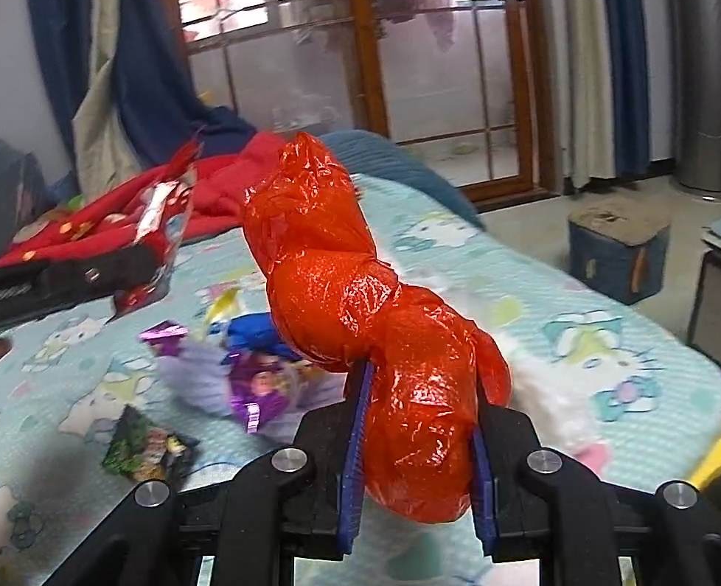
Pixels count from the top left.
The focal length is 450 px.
estimated depth of pixel x=560, y=48:
1.71m
spatial distance pixel x=560, y=48 to pixel x=231, y=42:
1.48m
depth order pixel x=147, y=506 vs pixel x=650, y=5 - farther:
Pixel x=650, y=5
pixel x=139, y=357 camera range:
0.39m
pixel x=231, y=42 vs pixel x=443, y=149 nearer:
Pixel x=231, y=42
pixel x=649, y=329 depth:
0.30m
pixel x=139, y=357 to pixel x=649, y=329 dist:
0.44m
